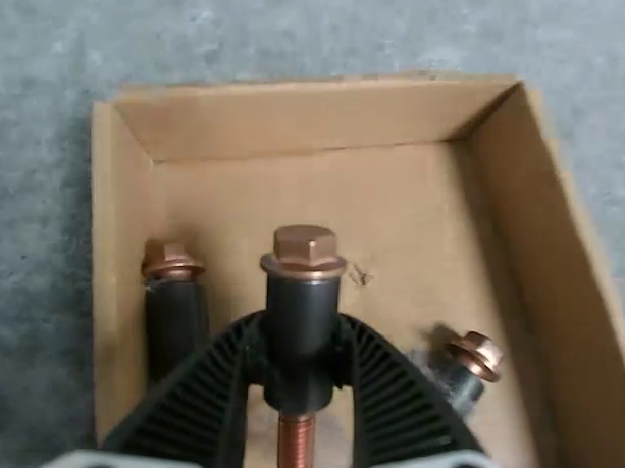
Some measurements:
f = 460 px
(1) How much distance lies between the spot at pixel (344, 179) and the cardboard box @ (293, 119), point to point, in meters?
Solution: approx. 0.035 m
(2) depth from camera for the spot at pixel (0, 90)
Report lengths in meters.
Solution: approx. 0.193 m
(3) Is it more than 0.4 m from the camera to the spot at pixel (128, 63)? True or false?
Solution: false
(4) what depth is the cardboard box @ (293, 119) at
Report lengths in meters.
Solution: approx. 0.177 m
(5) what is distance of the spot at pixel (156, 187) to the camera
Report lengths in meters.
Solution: approx. 0.185 m
